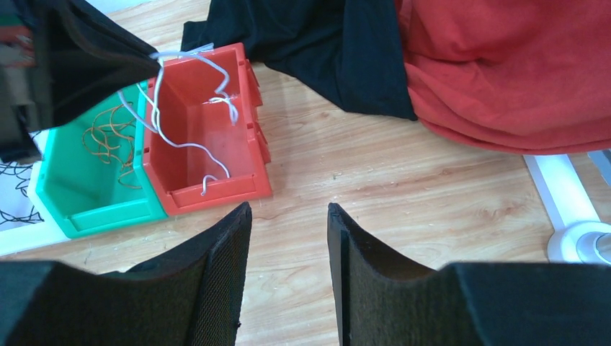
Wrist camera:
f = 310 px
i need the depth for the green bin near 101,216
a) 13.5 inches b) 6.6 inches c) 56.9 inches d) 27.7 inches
a
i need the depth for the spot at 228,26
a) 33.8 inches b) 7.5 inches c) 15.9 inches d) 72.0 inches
c
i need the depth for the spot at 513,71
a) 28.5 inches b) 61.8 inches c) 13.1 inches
c
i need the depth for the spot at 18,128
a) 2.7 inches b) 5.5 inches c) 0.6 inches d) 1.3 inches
b
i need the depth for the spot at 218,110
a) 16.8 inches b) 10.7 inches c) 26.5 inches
a
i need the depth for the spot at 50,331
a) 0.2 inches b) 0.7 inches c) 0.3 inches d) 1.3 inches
d
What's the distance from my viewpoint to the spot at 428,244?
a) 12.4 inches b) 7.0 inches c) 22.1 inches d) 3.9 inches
a
